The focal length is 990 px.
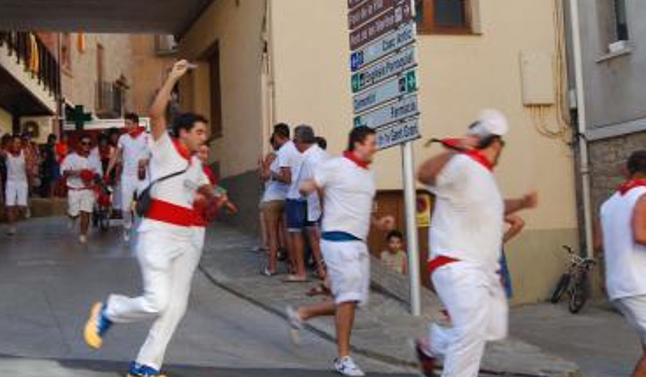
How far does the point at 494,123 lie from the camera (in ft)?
19.7

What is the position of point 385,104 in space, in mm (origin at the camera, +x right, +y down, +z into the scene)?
(630, -853, 10077)

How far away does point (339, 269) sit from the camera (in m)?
7.26

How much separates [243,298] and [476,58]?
6.46m

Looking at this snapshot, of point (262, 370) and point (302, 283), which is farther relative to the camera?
point (302, 283)

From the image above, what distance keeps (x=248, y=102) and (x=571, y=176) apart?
5163 mm

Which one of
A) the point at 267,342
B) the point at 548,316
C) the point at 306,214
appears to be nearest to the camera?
the point at 267,342

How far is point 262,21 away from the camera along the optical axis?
14.7 metres

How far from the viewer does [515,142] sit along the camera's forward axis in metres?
15.3

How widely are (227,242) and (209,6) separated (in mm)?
5314

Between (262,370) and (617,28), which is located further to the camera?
(617,28)

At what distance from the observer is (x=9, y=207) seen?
17.0 m

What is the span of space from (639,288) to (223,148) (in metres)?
11.6

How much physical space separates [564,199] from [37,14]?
415 inches

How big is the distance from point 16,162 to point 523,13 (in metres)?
8.72

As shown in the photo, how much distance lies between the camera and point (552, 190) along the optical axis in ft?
50.7

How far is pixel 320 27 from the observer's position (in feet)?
47.9

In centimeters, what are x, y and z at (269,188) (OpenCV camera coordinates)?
(-63, 0, 1156)

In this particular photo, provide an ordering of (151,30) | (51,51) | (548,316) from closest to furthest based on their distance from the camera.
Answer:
(548,316) → (151,30) → (51,51)

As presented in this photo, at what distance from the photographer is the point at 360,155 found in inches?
295

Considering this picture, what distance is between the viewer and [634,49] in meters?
14.0

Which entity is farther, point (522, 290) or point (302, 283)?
point (522, 290)

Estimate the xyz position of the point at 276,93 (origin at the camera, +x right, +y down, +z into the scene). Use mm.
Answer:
(-677, -1374, 14367)
